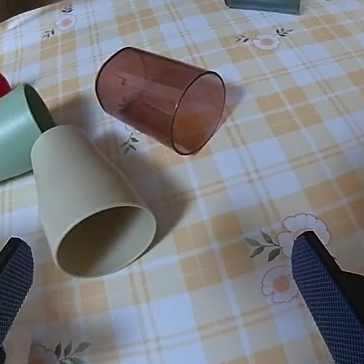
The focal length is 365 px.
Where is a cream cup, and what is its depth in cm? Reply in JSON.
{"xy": [92, 204], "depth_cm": 21.1}
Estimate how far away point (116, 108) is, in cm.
30.6
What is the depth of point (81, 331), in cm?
23.1
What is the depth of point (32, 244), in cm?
28.1
